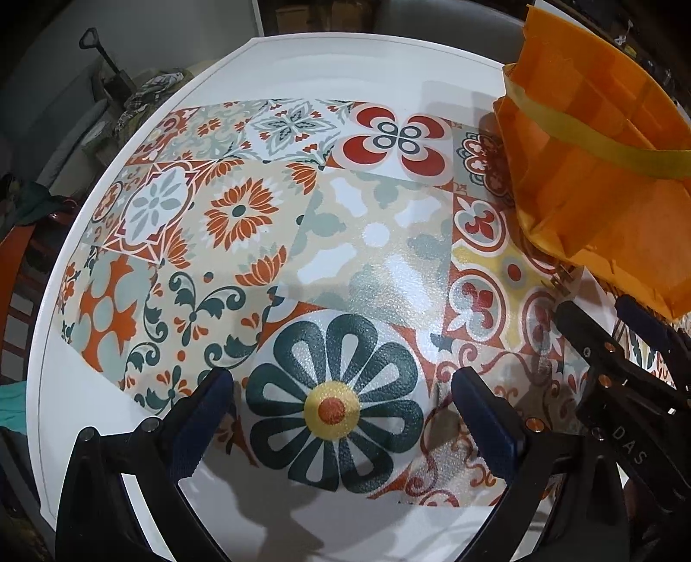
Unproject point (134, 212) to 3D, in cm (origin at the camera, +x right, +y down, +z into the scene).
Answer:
(-18.2, -7.2, 17.1)

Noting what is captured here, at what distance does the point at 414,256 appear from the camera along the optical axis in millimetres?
147

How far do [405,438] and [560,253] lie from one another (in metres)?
0.148

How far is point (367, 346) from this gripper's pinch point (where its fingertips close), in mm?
15

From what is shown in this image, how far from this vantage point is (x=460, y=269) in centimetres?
14.3

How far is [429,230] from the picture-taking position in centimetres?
15.2

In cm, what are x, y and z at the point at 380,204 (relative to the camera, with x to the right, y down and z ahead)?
(2.4, -5.6, 15.9)

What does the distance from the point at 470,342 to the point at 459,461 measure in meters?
0.065

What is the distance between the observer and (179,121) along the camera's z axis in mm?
216

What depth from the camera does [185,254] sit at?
15.3cm

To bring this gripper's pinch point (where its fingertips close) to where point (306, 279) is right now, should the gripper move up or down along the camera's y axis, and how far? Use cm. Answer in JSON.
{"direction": "up", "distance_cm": 4.3}

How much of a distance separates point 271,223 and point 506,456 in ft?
0.545

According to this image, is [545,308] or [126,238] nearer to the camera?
[545,308]

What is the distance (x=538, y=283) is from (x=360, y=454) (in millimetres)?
149

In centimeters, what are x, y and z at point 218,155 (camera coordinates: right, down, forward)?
(-10.5, -11.7, 18.5)

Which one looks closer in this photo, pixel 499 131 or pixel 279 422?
pixel 279 422

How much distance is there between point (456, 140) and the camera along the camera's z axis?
7.21 inches

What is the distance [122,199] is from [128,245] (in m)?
0.069

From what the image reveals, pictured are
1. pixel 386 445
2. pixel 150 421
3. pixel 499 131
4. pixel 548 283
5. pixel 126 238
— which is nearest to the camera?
pixel 150 421

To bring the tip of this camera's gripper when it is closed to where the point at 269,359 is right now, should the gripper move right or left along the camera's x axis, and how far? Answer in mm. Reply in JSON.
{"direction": "left", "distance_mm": 37}

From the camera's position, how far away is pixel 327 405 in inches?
4.80

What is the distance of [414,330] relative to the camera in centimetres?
13.3

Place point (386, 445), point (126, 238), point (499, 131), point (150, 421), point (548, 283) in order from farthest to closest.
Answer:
point (499, 131), point (126, 238), point (548, 283), point (386, 445), point (150, 421)

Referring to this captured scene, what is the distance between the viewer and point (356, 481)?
0.108 meters

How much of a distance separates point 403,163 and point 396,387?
5.88 inches

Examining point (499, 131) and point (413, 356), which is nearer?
point (413, 356)

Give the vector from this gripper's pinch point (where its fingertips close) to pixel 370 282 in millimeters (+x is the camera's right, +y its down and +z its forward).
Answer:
(15, -41, 12)
